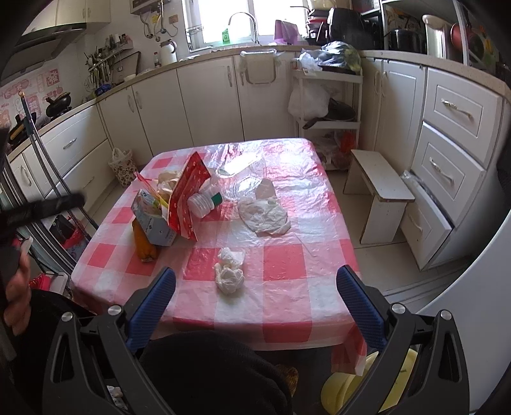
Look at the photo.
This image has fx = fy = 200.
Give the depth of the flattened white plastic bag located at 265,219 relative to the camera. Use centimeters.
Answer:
30
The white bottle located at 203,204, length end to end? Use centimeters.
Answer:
6
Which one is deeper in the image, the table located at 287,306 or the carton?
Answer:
carton
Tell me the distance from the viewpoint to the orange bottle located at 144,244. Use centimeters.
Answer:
27
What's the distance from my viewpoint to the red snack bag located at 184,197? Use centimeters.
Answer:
30
